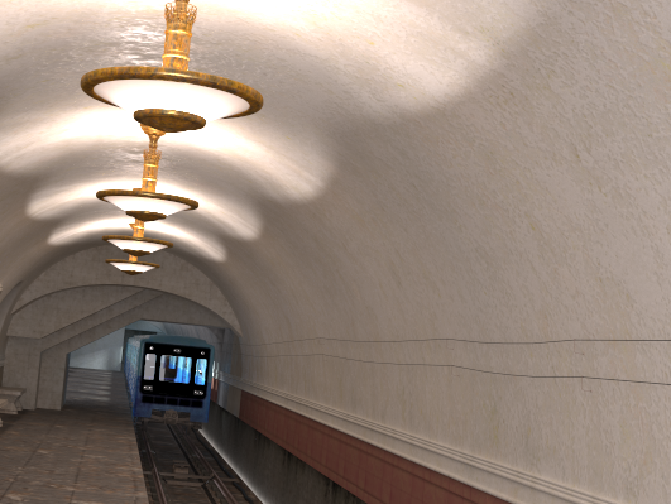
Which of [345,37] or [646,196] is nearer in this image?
[646,196]

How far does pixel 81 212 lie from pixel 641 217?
13.1 metres

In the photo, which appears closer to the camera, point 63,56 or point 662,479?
point 662,479

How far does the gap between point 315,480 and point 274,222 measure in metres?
4.56

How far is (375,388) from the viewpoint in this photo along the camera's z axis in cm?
1284

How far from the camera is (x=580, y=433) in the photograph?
731 cm

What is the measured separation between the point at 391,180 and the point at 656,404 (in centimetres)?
330

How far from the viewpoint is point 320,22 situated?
22.2ft

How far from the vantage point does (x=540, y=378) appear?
7914 millimetres

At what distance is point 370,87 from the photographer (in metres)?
7.49

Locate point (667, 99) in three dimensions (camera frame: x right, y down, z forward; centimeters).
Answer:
(142, -66, 499)

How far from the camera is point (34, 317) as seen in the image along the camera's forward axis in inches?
996

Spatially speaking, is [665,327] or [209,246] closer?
[665,327]

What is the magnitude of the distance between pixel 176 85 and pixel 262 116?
3841 mm

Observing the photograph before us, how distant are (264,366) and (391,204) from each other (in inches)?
519

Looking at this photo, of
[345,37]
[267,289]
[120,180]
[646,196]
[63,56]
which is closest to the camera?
[646,196]

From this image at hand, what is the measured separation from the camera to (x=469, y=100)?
661 cm

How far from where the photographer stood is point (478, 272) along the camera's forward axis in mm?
8511

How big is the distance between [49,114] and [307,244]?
4470mm

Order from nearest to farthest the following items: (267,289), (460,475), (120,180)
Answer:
(460,475)
(120,180)
(267,289)

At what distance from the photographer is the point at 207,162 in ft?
41.0

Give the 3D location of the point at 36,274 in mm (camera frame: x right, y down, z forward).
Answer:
(-6447, 488, 23680)

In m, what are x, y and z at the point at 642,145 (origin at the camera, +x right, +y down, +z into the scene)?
(1.43, -0.50, 5.42)
